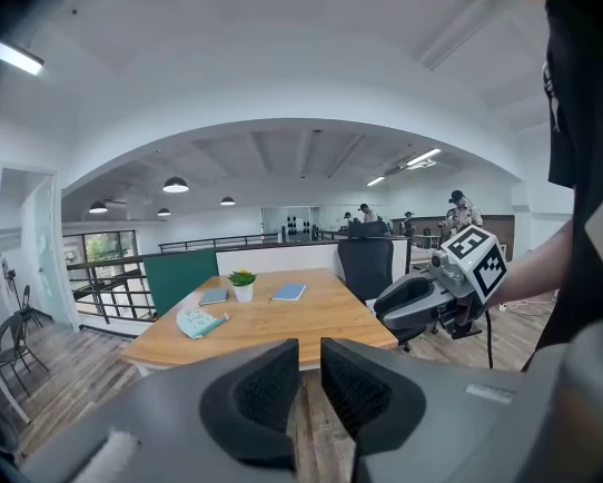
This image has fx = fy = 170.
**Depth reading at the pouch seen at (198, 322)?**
roughly 0.59 metres

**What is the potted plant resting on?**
The potted plant is resting on the wooden table.

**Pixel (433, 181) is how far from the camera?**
roughly 3.87 metres

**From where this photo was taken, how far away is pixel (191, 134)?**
roughly 1.39 metres

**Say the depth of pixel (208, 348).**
roughly 0.47 metres

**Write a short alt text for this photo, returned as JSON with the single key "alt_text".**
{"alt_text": "Wide-angle view past gripper jaws of a wooden table with a small potted plant and a few flat items, in a bright room with people in the background."}

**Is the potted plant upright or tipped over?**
The potted plant is standing upright.

